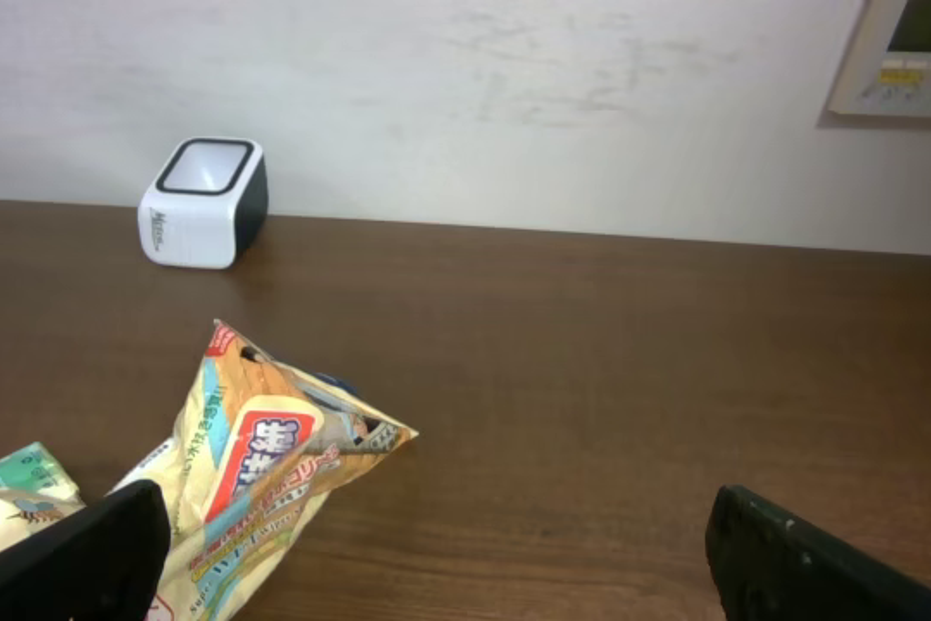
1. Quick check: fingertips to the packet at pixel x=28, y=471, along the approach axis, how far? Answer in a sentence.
The axial distance from the jaws to the packet at pixel x=28, y=471 is 0.14 metres.
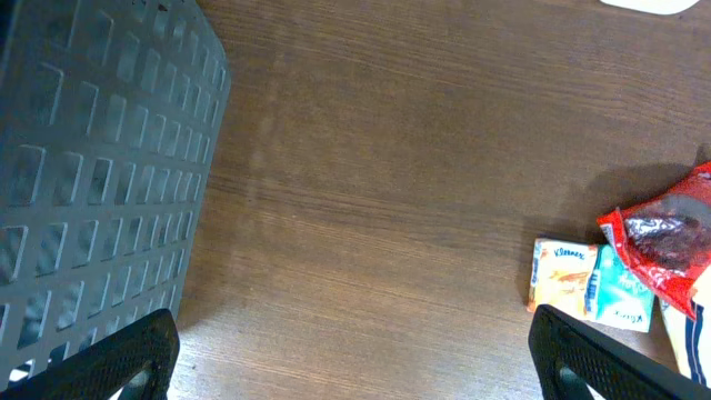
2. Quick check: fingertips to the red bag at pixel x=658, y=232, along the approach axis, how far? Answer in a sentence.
The axial distance from the jaws to the red bag at pixel x=658, y=232 is 0.21 metres.
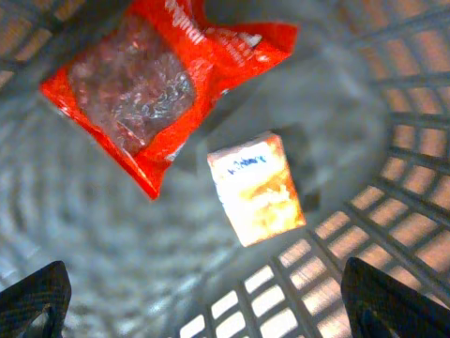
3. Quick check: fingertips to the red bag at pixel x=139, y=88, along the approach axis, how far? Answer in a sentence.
The axial distance from the jaws to the red bag at pixel x=139, y=88 is 0.11 metres.
